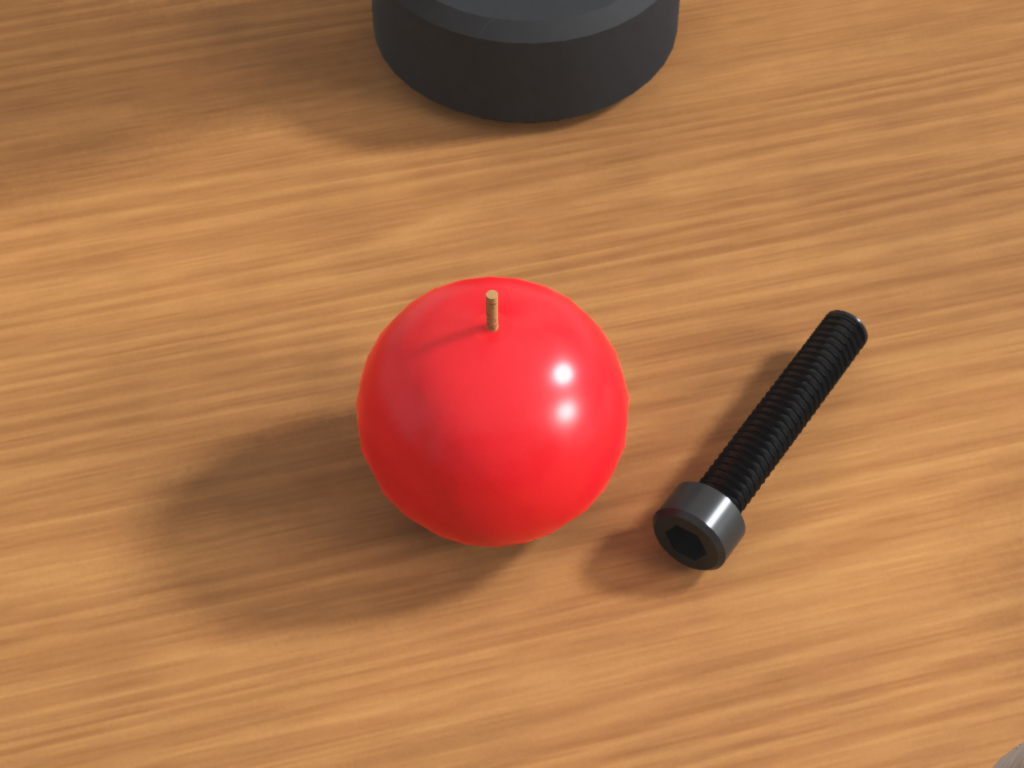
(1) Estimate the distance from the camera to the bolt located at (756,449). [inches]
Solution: 19.1 inches
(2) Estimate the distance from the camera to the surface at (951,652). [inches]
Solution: 18.4 inches
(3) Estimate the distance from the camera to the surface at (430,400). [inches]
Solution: 17.7 inches
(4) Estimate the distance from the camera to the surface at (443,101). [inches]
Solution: 22.5 inches
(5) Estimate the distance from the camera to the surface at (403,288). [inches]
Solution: 21.1 inches
